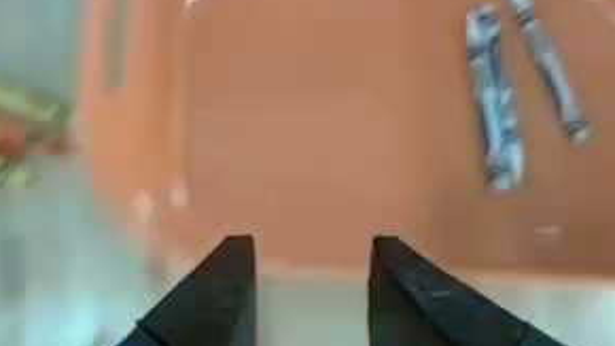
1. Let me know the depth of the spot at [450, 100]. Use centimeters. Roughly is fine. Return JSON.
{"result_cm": 35}
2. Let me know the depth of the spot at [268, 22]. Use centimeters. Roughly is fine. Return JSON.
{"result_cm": 35}
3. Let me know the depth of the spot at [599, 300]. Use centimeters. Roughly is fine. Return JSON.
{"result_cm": 34}
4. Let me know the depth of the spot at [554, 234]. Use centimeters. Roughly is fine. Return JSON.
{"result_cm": 34}
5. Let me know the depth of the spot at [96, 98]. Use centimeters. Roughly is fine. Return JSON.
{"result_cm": 22}
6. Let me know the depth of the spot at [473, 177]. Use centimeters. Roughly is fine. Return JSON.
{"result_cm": 34}
